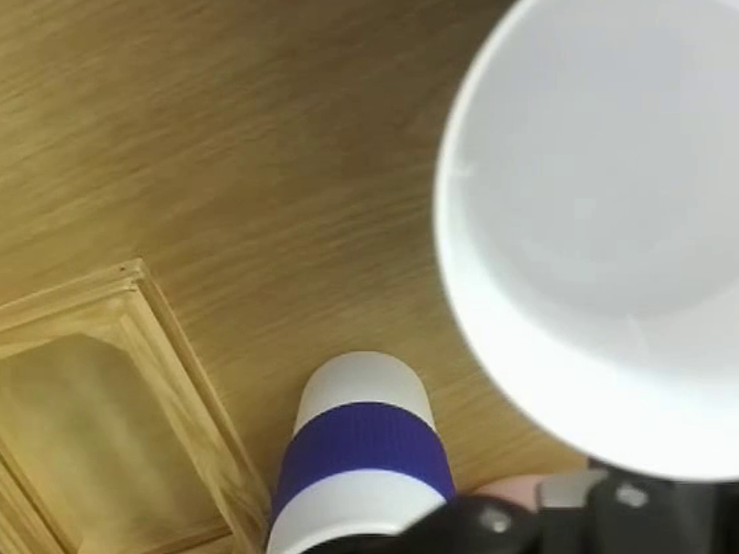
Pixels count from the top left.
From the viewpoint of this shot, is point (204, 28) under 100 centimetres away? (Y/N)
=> Y.
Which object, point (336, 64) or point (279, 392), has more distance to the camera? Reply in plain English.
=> Point (279, 392).
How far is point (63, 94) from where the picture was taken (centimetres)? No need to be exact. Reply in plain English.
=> 46 centimetres.
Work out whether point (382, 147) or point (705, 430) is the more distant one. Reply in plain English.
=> That's point (382, 147).
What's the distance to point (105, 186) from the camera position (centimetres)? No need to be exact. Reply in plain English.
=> About 48 centimetres from the camera.
